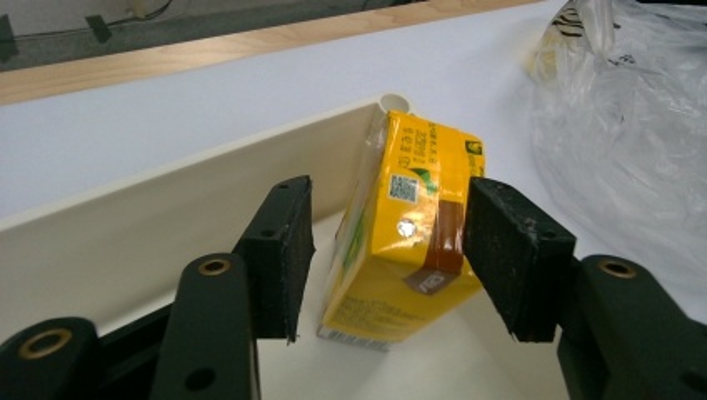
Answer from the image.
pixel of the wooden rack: not visible
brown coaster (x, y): not in view
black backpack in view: no
can see the carton: yes
the tray wall at column 165, row 217 depth value: 0.15 metres
which farther point column 340, row 370 vs the bag at column 617, row 125: the bag at column 617, row 125
